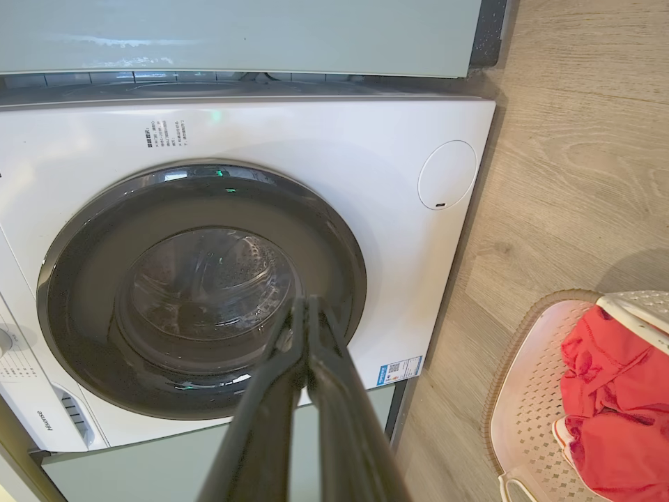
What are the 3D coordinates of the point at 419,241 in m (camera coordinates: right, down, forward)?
(0.147, -0.017, 0.620)

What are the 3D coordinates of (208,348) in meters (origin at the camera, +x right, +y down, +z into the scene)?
(-0.229, 0.177, 0.603)

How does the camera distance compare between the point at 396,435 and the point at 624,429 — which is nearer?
the point at 624,429

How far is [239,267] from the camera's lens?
1.787 feet

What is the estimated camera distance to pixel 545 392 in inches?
17.92

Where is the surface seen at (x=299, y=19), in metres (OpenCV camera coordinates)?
(-0.043, -0.282, 0.409)

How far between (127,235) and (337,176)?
0.976 feet

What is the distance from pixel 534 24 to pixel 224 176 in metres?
0.492

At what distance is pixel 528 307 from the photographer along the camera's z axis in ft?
1.857

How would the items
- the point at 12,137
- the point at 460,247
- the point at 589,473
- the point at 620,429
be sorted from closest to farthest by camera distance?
the point at 12,137 → the point at 620,429 → the point at 589,473 → the point at 460,247

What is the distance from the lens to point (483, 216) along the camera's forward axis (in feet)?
2.069

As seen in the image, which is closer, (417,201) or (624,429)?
(624,429)

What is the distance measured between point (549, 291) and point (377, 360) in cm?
36.0

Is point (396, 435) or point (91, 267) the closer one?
point (91, 267)

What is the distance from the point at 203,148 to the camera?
1.373 feet

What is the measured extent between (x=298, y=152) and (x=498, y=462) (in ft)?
1.584

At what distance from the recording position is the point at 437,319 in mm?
796

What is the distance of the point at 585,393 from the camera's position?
1.328 ft

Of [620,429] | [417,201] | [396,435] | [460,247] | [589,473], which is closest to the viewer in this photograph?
[620,429]

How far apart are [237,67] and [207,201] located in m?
0.169

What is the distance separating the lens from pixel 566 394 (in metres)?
0.437

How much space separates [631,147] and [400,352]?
1.738 feet

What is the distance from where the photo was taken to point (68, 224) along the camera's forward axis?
380mm
